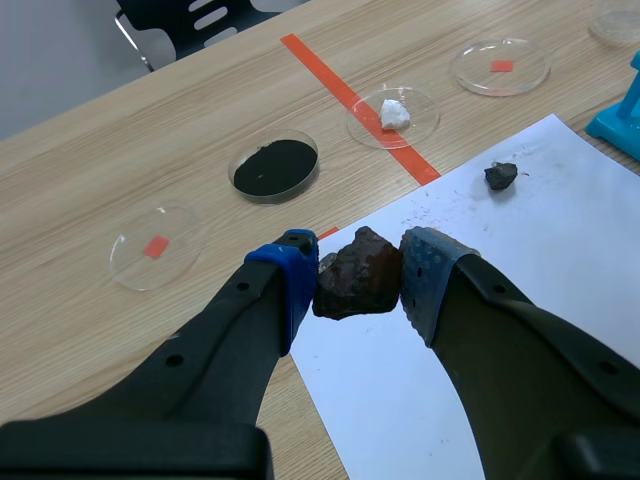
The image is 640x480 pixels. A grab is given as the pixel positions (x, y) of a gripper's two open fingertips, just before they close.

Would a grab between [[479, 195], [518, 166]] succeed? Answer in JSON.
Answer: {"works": true}

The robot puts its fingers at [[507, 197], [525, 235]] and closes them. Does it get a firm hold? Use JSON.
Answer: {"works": false, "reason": "misses"}

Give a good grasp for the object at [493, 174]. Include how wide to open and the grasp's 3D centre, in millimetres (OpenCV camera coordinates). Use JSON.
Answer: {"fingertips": [[482, 209], [517, 156]], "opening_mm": 65, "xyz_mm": [145, -53, 320]}

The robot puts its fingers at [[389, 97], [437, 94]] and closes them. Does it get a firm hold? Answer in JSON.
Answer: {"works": false, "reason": "misses"}

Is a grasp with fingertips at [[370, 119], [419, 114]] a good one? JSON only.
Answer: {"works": true}

